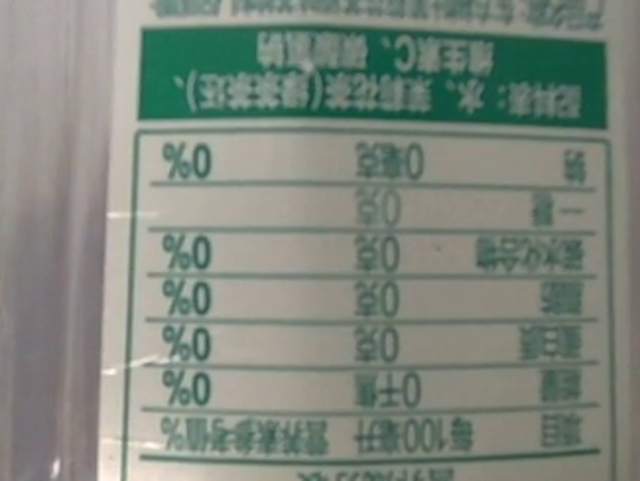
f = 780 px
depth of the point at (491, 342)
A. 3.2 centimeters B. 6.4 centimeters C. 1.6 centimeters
B
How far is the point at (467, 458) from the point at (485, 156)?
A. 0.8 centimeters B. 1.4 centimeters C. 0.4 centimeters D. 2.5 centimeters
D
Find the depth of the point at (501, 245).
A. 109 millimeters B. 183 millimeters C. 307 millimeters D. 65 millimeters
D
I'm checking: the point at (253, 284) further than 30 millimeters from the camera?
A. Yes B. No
A
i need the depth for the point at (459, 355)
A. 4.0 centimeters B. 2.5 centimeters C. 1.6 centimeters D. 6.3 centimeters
D
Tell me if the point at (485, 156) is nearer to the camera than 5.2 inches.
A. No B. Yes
B
